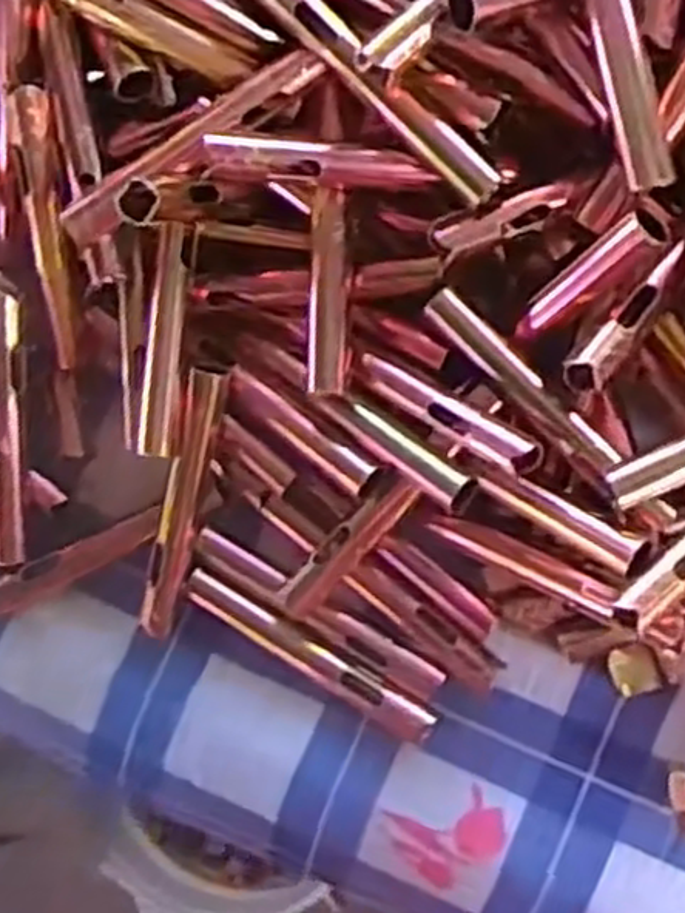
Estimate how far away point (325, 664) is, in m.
0.308
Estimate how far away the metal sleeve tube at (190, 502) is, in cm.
31.5
